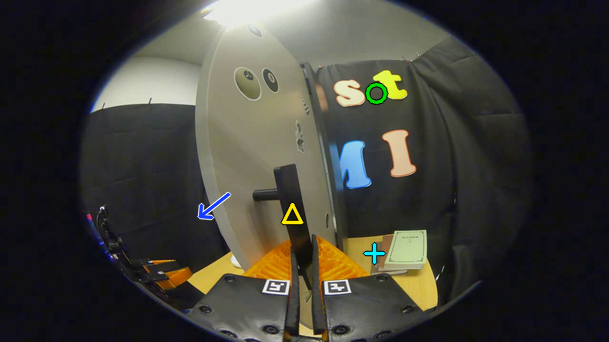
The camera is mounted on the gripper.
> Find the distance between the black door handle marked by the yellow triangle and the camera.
The camera sees the black door handle marked by the yellow triangle at a depth of 0.102 meters.
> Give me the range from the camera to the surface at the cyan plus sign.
The camera is separated from the surface at the cyan plus sign by 0.617 meters.
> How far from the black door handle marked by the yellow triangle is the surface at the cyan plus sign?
The distance separating the surface at the cyan plus sign and the black door handle marked by the yellow triangle is roughly 0.756 meters.
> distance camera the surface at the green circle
The distance between the camera and the surface at the green circle comes out to 0.775 meters.
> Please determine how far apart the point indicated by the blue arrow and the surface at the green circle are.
The direct distance between the point indicated by the blue arrow and the surface at the green circle works out to 1.539 meters.
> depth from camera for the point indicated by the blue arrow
The distance between the lens and the point indicated by the blue arrow is 0.865 meters.
